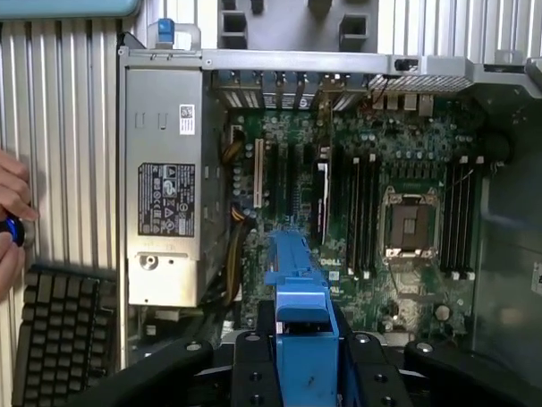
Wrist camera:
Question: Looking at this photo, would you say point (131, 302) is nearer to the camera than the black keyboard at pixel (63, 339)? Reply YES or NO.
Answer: YES.

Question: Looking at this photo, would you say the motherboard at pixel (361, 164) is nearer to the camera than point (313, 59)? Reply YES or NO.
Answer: NO.

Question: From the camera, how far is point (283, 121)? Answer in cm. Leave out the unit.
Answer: 45.1

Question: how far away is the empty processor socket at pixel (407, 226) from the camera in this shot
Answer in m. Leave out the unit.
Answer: 0.457

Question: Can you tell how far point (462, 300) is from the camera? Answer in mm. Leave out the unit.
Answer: 464

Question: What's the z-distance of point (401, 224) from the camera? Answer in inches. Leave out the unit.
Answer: 17.9

